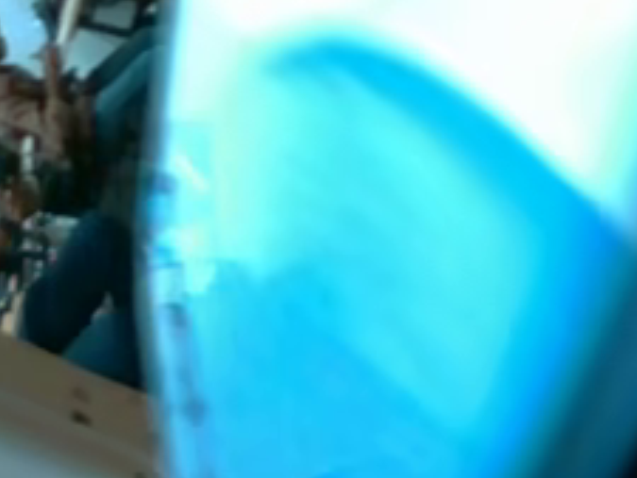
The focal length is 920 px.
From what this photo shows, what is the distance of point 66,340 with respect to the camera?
2.03 m

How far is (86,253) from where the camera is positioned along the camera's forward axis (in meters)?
2.11

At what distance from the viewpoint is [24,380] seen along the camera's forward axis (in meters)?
0.27

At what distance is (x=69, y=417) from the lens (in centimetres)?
26.9

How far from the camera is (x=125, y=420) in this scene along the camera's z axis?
28.9 centimetres

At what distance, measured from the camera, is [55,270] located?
210.6 centimetres
